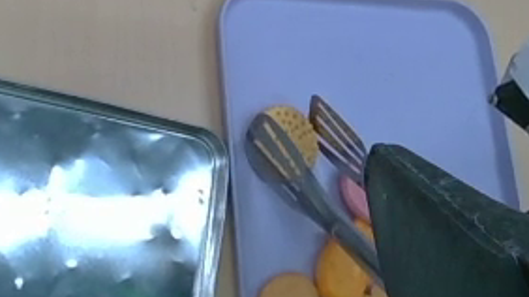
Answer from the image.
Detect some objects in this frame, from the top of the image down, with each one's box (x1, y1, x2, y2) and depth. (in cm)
- orange cookie: [264, 105, 319, 169]; 47.3 cm
- metal tongs: [246, 113, 383, 284]; 46.3 cm

